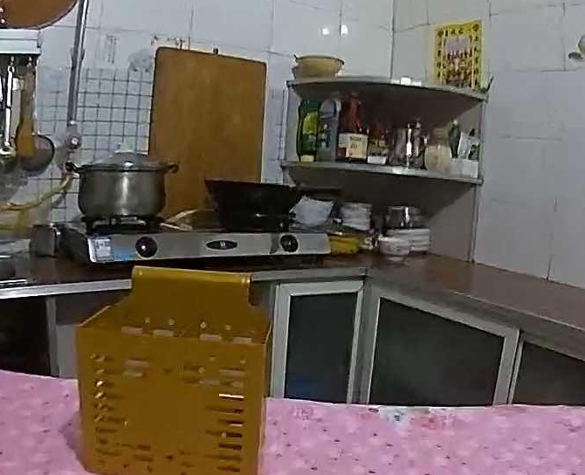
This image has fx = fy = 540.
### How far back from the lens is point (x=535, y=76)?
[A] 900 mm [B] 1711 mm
[B]

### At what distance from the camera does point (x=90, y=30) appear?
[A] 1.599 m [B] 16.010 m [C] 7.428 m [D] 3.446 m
[A]

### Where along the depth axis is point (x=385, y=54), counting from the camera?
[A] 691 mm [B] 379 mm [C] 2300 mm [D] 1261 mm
[C]

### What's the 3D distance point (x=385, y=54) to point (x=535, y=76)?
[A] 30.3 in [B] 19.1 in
[A]

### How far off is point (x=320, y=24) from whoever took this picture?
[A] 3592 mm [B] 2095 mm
[B]

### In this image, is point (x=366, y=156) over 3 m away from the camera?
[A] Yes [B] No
[B]

